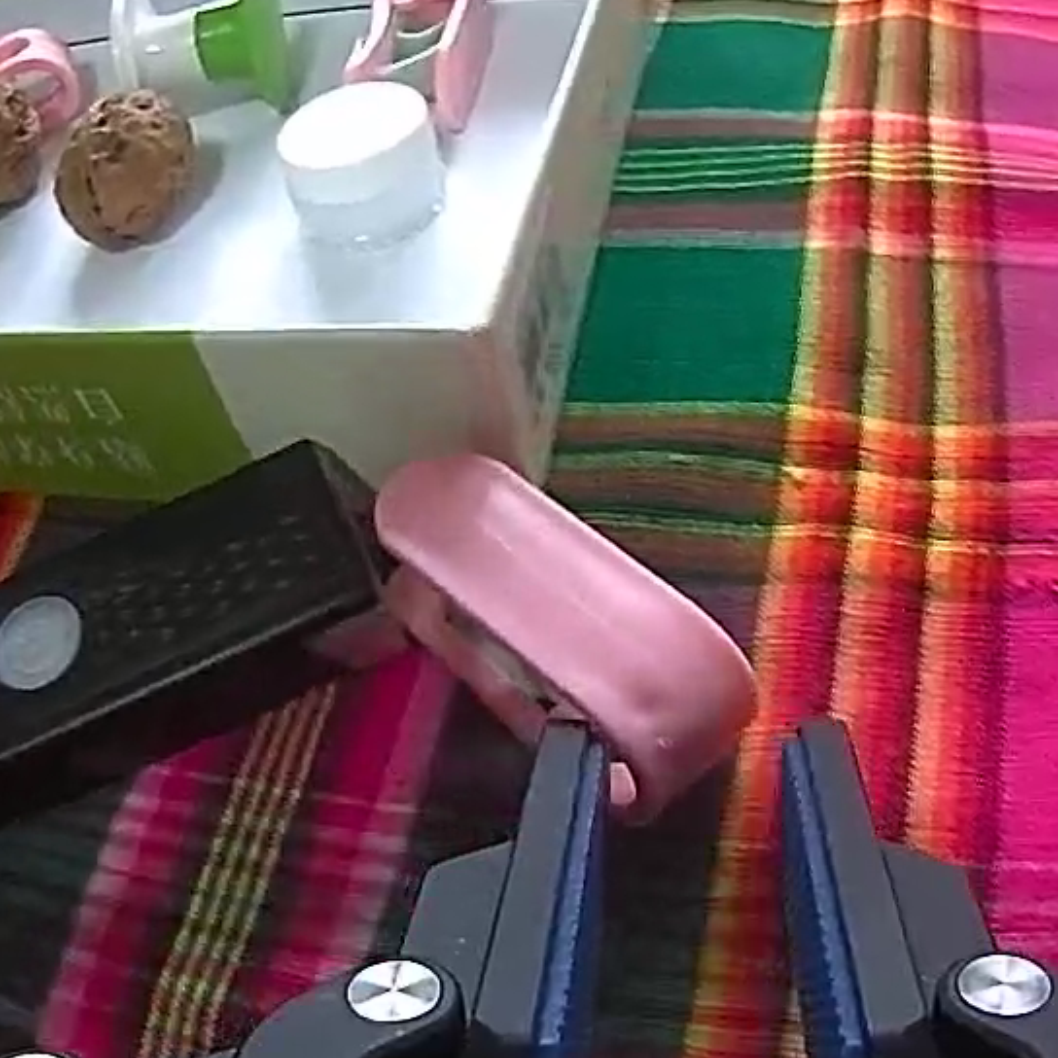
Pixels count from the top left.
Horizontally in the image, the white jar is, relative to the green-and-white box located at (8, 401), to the right.
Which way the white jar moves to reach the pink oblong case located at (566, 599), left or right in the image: right.
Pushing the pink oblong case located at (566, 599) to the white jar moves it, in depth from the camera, farther
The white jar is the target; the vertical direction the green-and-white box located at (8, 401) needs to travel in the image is up.
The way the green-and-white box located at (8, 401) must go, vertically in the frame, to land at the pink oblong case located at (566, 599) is down.
